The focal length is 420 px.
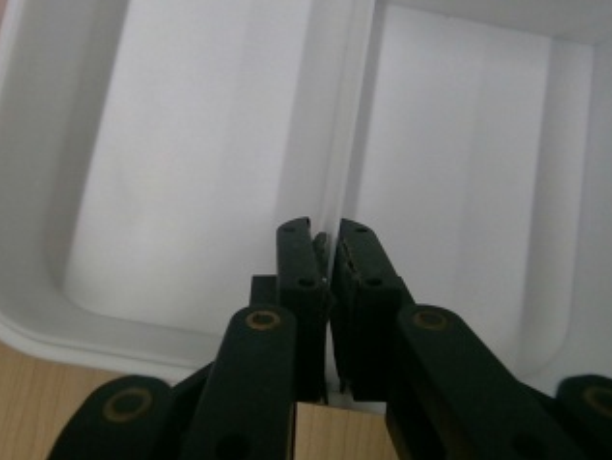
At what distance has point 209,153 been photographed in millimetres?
196

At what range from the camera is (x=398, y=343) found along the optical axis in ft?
0.241

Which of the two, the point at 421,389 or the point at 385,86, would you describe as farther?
the point at 385,86

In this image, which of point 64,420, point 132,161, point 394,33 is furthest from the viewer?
point 64,420

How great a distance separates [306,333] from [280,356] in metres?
0.017

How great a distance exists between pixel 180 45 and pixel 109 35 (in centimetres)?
3.4

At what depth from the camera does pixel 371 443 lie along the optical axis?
24.5cm

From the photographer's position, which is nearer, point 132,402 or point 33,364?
point 132,402

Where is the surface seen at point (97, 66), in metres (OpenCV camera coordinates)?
(-0.099, -0.077, 0.192)

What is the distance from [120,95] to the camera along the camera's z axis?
7.65 inches

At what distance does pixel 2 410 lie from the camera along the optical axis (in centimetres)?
24.1

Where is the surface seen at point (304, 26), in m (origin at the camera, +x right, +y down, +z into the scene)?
(-0.001, -0.100, 0.206)

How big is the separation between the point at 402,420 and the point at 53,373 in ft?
0.812

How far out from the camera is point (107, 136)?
189 millimetres

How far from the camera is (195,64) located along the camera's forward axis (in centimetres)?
20.2

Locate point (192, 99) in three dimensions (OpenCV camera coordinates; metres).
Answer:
(-0.055, -0.063, 0.200)

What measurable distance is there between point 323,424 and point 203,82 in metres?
0.200

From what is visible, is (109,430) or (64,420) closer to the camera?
(109,430)

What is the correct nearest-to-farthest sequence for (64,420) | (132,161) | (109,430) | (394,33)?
(109,430) → (132,161) → (394,33) → (64,420)

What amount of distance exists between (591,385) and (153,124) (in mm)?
189

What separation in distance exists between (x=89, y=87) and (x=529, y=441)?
0.208 m

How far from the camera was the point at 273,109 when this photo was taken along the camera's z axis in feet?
0.660

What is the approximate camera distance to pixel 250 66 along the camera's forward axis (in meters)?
0.204
